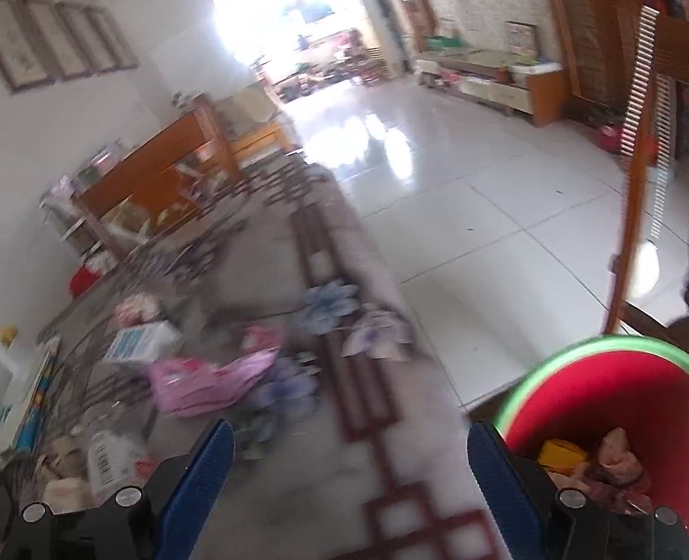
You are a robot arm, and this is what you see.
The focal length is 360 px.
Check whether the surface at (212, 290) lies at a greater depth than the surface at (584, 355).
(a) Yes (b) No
a
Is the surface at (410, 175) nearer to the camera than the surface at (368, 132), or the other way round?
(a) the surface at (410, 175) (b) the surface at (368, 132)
a
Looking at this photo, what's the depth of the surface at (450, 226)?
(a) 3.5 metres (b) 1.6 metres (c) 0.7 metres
b
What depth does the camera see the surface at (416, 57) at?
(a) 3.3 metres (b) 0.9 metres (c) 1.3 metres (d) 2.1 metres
a
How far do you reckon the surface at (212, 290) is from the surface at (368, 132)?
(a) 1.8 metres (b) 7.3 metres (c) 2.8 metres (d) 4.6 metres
c
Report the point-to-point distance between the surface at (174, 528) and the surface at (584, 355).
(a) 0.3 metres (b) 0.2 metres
a
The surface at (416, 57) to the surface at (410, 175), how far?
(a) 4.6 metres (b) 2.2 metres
b
